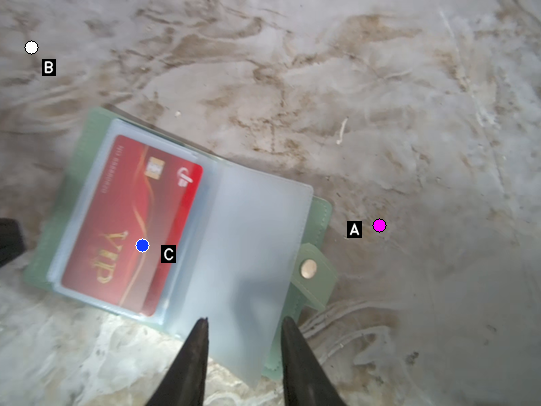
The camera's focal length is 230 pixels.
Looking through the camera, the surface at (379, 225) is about 6.3 inches away.
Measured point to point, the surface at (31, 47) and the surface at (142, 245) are 5.5 inches apart.
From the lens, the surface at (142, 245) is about 4.8 inches away.
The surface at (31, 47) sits 5.0 inches from the camera.
